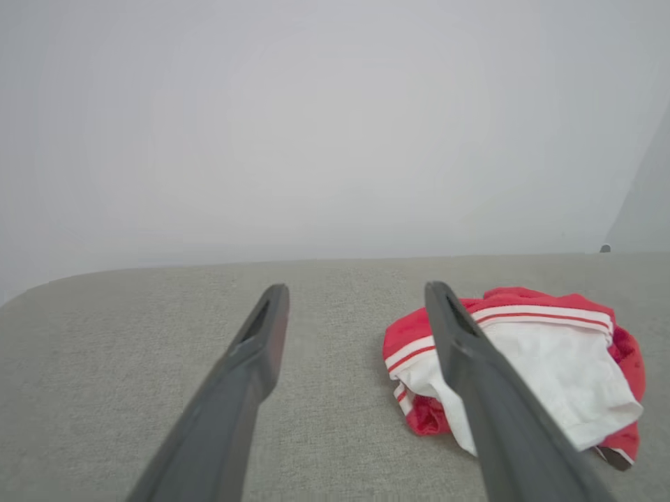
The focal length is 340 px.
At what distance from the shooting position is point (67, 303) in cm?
39.8

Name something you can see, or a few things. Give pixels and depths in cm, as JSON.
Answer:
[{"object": "garment", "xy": [543, 362], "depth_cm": 20.6}]

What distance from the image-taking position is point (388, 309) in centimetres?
36.3

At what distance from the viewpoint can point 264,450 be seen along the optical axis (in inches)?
9.40

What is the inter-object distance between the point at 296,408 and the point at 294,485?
0.176ft

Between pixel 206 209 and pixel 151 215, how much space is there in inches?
3.27

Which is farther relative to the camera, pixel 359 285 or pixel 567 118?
pixel 567 118

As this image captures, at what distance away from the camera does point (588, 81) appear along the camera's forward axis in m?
0.540

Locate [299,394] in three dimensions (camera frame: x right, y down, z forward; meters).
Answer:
(-0.028, 0.113, 0.275)

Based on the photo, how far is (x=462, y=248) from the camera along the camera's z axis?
66.1 cm

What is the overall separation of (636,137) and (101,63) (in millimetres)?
895

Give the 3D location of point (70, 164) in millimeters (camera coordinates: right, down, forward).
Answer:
(-372, -121, 493)

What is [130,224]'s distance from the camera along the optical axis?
21.50 inches

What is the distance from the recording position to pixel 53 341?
34.1cm

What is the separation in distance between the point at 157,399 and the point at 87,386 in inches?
2.61

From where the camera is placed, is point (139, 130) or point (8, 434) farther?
point (139, 130)

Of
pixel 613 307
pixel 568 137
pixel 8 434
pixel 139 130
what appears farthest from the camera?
pixel 568 137

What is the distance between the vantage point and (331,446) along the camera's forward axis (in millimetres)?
238
